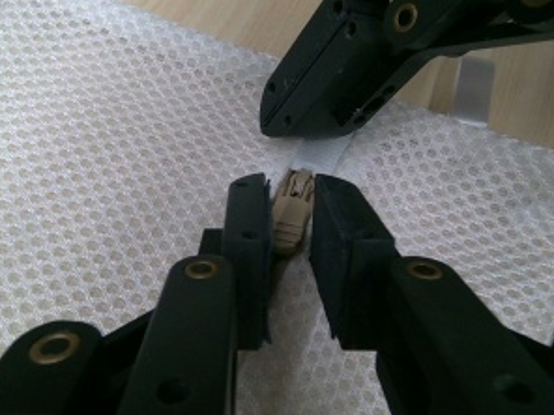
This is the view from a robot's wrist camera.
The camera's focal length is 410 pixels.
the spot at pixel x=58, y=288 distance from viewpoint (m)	0.103
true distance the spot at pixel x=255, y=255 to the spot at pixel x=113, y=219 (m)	0.063
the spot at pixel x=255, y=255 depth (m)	0.063
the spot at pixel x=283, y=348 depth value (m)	0.103
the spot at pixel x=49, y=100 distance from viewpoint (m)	0.120
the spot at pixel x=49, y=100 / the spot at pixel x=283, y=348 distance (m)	0.100
